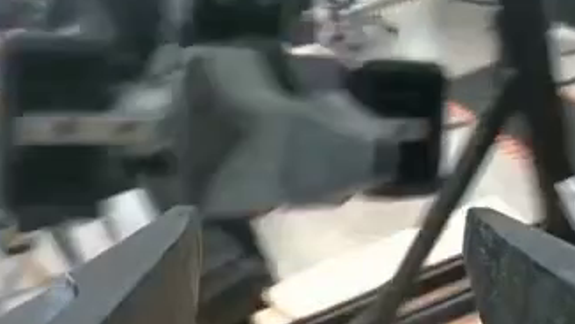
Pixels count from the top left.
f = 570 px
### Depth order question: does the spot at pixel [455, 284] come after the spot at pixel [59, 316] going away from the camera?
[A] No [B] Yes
[B]

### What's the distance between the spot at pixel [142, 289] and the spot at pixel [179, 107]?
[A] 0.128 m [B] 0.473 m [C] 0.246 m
[A]

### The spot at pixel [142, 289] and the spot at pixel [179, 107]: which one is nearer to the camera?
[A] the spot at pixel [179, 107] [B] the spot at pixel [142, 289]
[B]

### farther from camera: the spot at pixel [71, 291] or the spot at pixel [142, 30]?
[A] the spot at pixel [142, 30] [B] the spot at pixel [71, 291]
[A]

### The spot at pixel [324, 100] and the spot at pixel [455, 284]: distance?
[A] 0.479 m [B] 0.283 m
[A]

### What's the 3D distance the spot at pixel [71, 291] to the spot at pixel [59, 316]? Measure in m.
0.007 m

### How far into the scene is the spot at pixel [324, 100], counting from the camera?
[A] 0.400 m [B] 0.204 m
[B]

